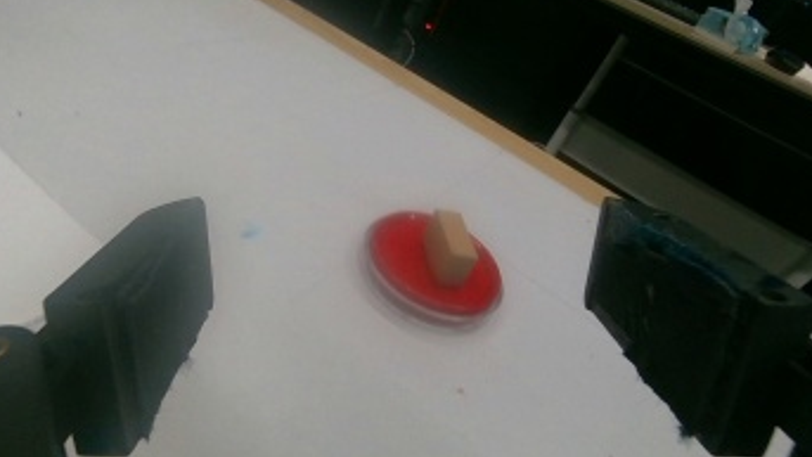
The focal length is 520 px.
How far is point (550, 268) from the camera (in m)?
0.336
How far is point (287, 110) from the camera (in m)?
0.387
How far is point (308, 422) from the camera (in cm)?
19.9
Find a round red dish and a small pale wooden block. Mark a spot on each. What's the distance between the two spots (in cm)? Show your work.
Round red dish: at (458, 304), depth ≈ 25.4 cm
Small pale wooden block: at (453, 254), depth ≈ 24.8 cm
Offset across the image ≈ 2.5 cm
Depth offset = 25.4 - 24.8 = 0.6 cm
Straight-line distance = √(offset across the image² + depth offset²) = √(2.5² + 0.6²) = 2.6 cm
